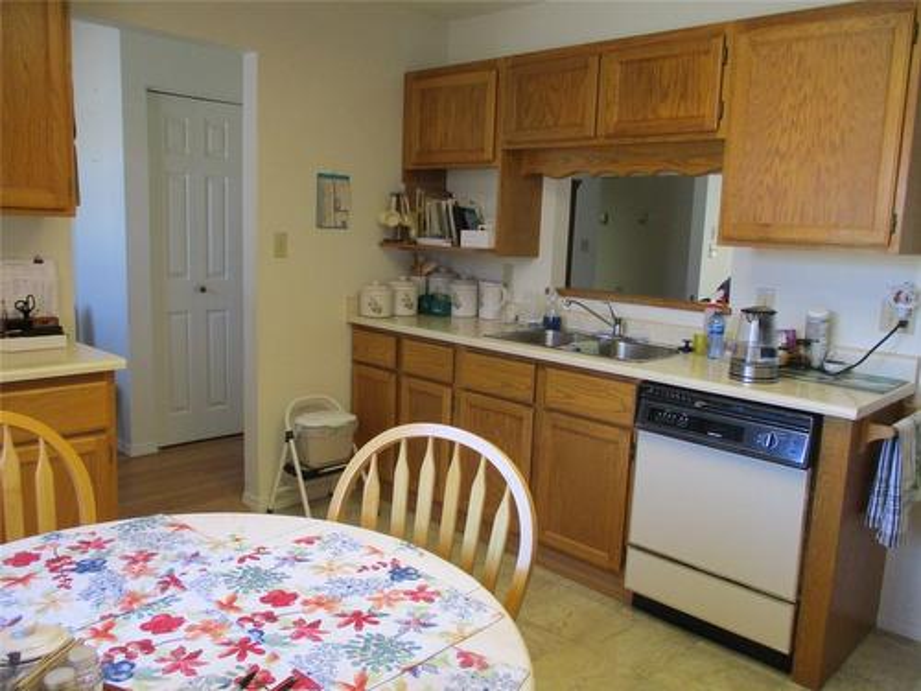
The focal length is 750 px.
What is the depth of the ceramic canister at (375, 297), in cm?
376.6
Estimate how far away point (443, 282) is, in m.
3.966
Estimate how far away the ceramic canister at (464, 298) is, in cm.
383.4
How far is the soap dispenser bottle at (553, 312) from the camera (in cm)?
354.7
